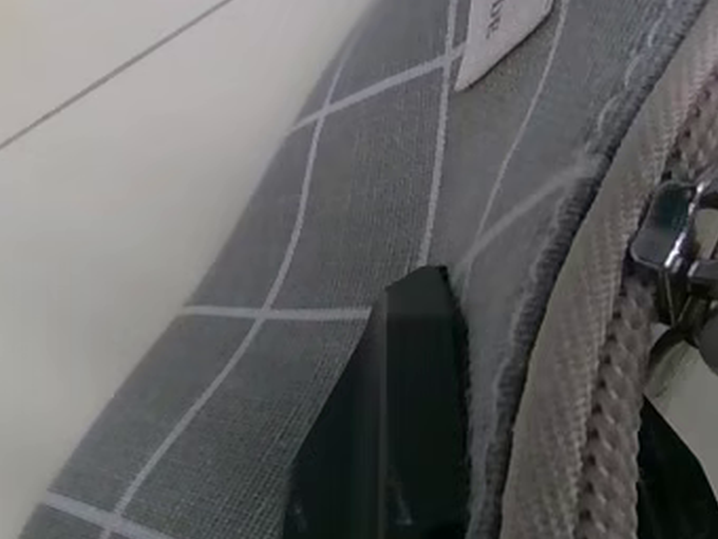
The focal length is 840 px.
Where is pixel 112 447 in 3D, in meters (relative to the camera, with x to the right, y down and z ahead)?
(-0.040, 0.029, 0.138)

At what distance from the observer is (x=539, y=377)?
0.214ft

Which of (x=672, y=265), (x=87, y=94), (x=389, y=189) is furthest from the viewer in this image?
(x=87, y=94)

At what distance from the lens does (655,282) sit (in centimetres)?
6.8

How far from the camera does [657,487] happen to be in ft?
0.208

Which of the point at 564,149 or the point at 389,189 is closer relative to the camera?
the point at 564,149

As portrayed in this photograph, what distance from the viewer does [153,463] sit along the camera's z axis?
0.128m

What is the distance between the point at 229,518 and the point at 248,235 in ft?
0.209

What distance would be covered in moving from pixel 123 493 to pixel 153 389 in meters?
0.021

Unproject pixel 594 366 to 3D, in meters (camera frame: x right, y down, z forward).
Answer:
(0.018, 0.007, 0.065)

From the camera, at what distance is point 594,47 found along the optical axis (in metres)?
0.085

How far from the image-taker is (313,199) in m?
0.145

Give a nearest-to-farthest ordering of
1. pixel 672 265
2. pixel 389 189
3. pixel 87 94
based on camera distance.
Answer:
pixel 672 265 → pixel 389 189 → pixel 87 94

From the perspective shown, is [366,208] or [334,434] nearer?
[334,434]

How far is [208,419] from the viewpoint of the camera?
0.128 m

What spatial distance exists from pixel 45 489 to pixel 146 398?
0.077 ft

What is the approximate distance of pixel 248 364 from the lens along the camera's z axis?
0.132 m

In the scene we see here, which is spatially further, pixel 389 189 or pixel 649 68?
pixel 389 189

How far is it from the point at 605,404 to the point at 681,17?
0.038 m

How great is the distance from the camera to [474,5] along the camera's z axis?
0.124 meters

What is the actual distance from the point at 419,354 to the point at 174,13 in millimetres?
215

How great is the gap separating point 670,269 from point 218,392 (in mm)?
82

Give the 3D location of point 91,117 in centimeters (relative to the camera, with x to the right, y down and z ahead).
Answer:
(-7.4, -4.3, 23.3)
